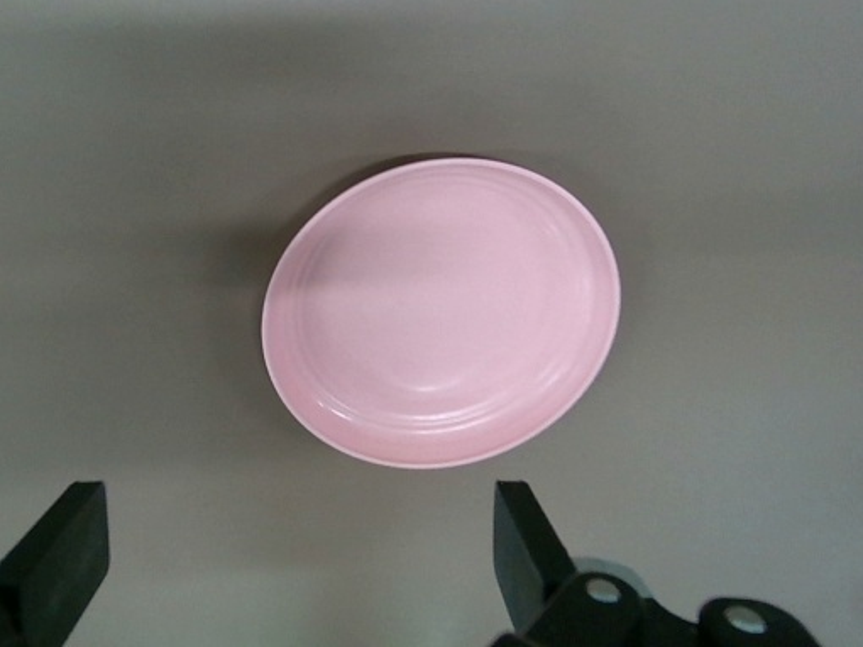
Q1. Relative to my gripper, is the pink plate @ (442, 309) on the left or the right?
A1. right

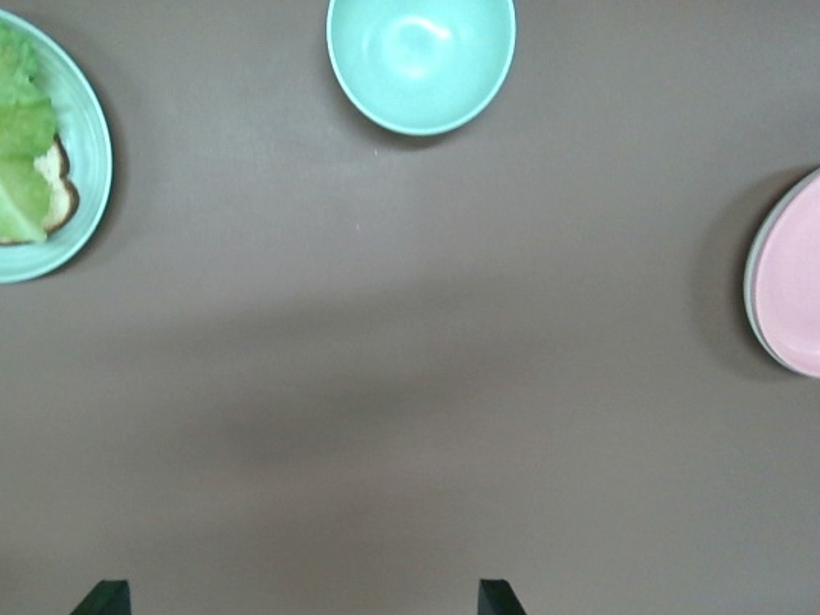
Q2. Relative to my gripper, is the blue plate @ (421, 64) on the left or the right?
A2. right

